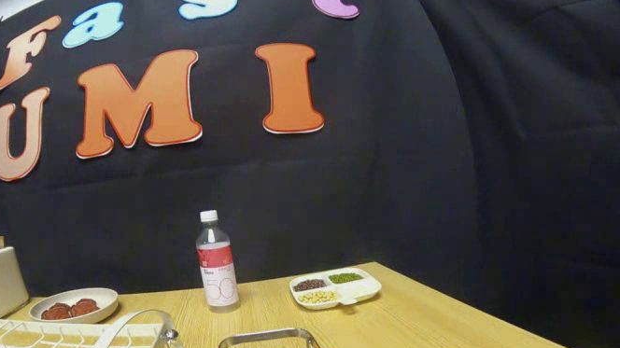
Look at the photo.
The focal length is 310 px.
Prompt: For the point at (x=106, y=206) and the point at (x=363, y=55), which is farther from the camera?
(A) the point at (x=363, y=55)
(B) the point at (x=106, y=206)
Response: A

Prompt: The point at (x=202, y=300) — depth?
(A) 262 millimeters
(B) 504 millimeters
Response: B

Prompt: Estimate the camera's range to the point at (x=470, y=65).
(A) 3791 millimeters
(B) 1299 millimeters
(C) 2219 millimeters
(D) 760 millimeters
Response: D

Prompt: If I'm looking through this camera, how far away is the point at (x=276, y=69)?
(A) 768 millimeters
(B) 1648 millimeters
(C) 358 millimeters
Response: A

